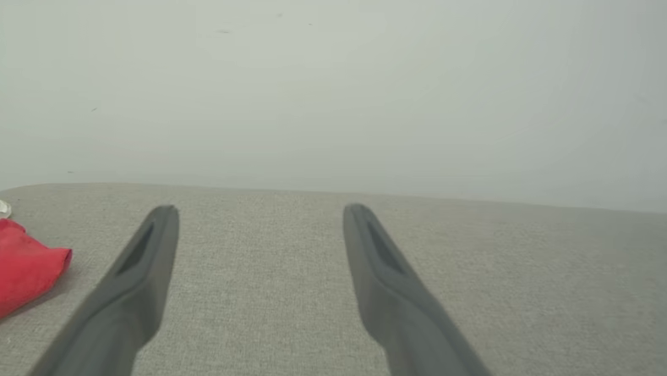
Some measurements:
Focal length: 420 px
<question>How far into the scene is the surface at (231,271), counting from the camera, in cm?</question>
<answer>Roughly 32.6 cm.</answer>
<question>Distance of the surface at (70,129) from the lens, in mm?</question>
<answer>Close to 598 mm.</answer>
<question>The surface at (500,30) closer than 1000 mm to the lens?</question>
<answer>yes</answer>
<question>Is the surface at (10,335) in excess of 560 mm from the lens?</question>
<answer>no</answer>
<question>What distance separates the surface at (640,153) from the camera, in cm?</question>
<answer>It's about 66.3 cm away.</answer>
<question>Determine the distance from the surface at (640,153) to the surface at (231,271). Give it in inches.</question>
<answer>They're about 25.3 in apart.</answer>
